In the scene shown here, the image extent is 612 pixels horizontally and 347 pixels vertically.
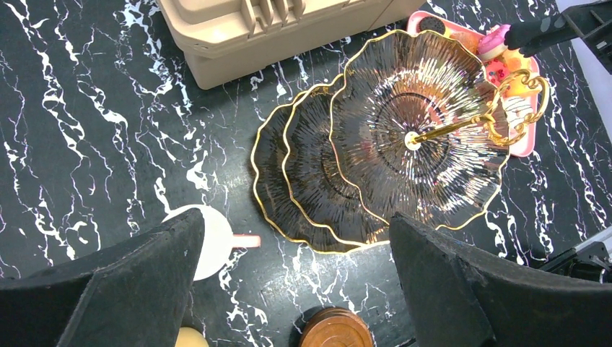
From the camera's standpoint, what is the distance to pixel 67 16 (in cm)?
43.1

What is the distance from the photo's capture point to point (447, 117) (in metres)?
0.265

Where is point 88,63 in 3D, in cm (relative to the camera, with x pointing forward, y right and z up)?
(43.1, -29.6, 15.8)

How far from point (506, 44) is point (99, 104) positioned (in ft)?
2.128

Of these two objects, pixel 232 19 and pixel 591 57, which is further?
pixel 591 57

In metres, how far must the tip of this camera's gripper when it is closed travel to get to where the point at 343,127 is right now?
0.111

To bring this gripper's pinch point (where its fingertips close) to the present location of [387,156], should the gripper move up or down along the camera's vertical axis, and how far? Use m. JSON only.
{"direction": "up", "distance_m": 0.034}

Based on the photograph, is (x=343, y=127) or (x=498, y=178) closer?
(x=343, y=127)

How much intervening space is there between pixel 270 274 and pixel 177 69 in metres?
0.333

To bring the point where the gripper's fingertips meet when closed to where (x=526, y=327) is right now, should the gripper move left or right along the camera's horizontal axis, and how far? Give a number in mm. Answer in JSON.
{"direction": "right", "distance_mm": 46}

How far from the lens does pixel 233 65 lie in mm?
408

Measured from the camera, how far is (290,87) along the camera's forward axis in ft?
1.654

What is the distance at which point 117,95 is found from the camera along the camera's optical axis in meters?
0.436

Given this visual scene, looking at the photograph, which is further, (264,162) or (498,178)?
(264,162)

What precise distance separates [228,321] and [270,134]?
27.0 centimetres

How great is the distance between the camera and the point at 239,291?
17.54 inches

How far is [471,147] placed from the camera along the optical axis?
0.843 ft

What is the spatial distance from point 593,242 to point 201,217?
0.815m

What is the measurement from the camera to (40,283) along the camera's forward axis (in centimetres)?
6.1

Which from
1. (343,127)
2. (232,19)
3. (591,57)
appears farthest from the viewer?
(591,57)

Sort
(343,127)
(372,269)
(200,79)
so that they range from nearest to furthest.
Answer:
(343,127)
(200,79)
(372,269)

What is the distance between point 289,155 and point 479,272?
273 millimetres

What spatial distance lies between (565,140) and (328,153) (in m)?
0.604

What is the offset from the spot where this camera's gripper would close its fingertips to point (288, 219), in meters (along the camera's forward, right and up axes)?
(0.287, -0.014, -0.042)

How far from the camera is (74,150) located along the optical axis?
414mm

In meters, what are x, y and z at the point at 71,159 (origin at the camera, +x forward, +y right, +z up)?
(0.411, -0.305, 0.023)

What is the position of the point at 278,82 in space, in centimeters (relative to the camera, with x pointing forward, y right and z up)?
(50.0, -3.4, 15.0)
